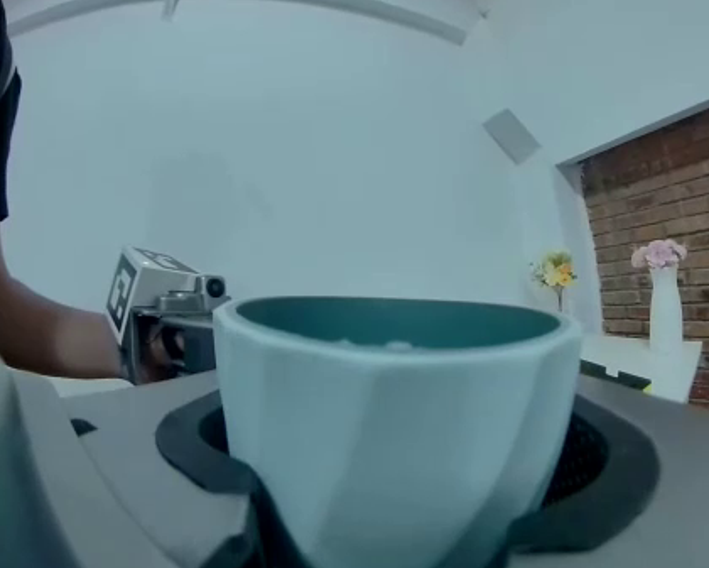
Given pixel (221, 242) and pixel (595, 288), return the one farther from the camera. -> Pixel (595, 288)
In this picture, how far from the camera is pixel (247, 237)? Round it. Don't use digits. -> Twenty-five inches
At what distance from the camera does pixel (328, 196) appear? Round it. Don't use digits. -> Twenty-seven inches
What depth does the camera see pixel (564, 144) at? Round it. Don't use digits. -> Twenty-six inches
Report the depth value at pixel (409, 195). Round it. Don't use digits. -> Twenty-nine inches
